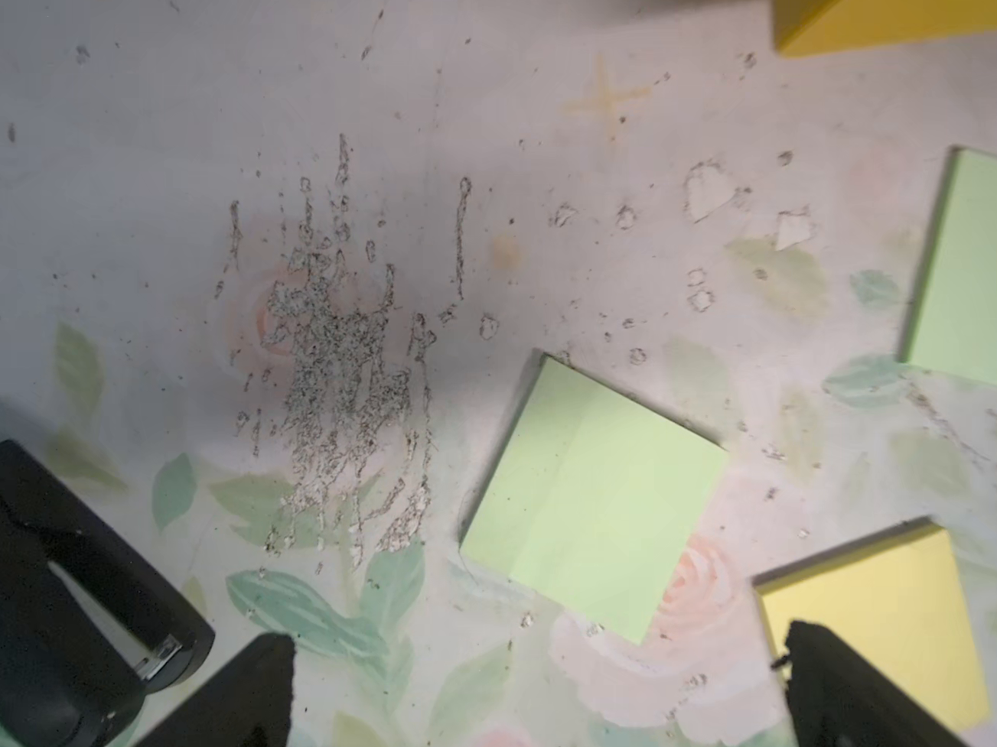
Query: Suppose another picture is butted against this photo's left edge. Is the stapler at pixel <36, 600> nearer that shared border than the opposite edge?
Result: Yes.
Query: If a caption for this image read 'the stapler at pixel <36, 600> is on the left, the green note at pixel <595, 497> is on the right', would the caption contain an error?
Result: No.
